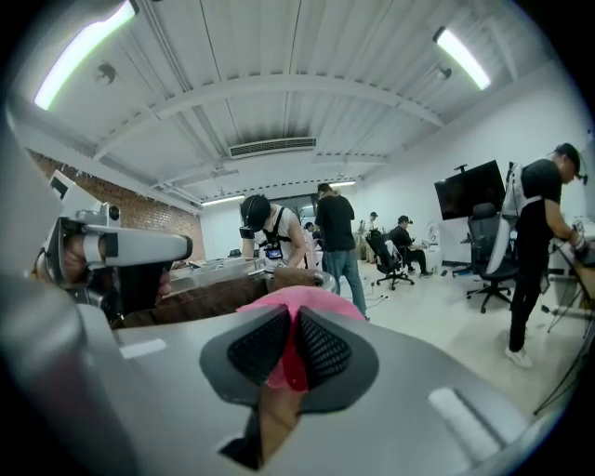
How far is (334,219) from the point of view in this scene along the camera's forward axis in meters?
1.521

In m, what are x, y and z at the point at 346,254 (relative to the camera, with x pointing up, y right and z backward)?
(-0.314, 0.565, -1.508)

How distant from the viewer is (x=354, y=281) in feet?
5.006

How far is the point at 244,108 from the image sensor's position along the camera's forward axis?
5.853 ft

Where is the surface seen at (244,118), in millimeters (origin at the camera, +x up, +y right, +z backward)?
(1851, -890, -1984)

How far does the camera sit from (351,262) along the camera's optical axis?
4.984ft

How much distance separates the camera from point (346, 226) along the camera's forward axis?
154.8cm

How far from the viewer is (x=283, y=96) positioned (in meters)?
1.717

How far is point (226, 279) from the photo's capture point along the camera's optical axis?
50.4 centimetres

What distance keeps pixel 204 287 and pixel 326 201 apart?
142.3cm

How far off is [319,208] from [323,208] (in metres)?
0.060

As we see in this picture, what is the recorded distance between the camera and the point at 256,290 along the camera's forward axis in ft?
1.822

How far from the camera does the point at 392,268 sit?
7.068ft

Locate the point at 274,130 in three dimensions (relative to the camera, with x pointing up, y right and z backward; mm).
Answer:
(1877, -415, -2436)
